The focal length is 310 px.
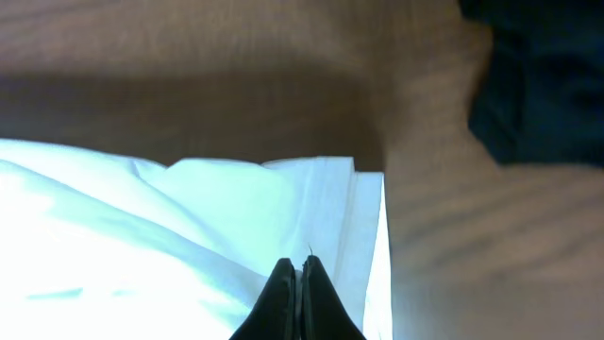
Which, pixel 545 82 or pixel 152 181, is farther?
pixel 152 181

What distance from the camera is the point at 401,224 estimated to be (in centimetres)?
18.3

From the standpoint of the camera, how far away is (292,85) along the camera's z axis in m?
0.170

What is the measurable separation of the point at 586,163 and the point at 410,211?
8.9cm

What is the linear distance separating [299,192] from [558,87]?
0.427 ft

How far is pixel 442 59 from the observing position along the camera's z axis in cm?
15.5

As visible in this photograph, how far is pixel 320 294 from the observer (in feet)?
0.226

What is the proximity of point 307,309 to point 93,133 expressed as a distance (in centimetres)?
19.7

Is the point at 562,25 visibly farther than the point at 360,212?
No

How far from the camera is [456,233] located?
0.179 metres

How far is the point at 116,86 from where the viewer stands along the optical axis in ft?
0.610

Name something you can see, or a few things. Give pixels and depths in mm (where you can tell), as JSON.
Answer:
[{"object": "wooden table", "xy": [236, 57], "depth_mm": 170}, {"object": "white T-shirt", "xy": [142, 217]}]

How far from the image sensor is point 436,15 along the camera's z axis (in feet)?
0.491

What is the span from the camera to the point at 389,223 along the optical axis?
0.602ft

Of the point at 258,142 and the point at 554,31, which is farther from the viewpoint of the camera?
the point at 258,142

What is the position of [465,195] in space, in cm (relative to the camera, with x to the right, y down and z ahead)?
(9.4, 1.5, 17.2)

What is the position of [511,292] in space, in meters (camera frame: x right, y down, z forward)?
(0.129, 0.075, 0.184)

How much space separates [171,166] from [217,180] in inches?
1.22
